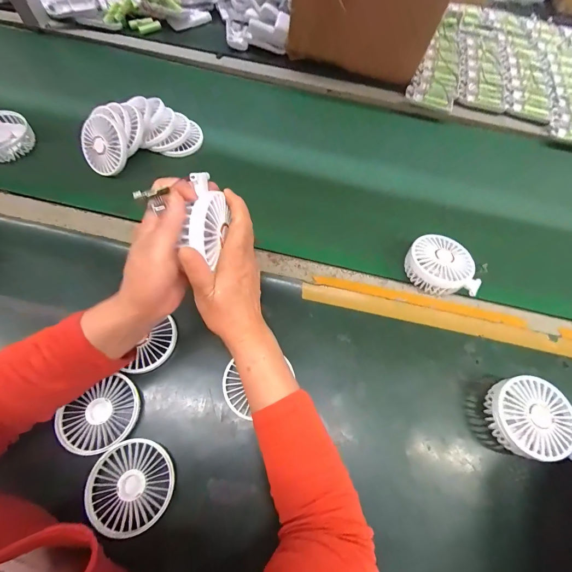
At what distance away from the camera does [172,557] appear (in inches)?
12.70

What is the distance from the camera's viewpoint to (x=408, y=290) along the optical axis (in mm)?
464

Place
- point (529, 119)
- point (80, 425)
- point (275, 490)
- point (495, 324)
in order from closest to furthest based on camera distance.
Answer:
point (275, 490) < point (80, 425) < point (495, 324) < point (529, 119)

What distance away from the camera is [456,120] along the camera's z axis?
639 millimetres

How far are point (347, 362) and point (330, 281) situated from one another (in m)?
0.117

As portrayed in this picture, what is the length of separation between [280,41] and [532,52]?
0.599 metres

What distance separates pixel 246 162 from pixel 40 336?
0.415 m

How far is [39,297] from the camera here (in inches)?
16.90

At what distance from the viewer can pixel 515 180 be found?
1.877 feet

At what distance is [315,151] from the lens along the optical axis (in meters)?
0.583

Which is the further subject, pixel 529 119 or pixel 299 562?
pixel 529 119

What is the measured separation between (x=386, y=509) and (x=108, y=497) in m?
0.309

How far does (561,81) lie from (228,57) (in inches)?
28.95

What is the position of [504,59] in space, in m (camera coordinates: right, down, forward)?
(0.504, -0.523, 0.730)

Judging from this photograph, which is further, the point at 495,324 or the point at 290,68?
the point at 290,68

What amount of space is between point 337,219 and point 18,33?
76.8 centimetres

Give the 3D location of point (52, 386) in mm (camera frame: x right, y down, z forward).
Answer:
(-234, 100, 316)

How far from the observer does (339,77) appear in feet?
2.219

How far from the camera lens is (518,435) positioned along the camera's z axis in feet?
1.165

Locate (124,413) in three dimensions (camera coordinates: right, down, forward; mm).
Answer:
(-192, 152, 376)

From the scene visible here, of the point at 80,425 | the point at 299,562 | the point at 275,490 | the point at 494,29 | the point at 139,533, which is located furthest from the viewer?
the point at 494,29

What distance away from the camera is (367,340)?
1.413 ft

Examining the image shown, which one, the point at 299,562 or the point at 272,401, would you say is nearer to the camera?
the point at 299,562
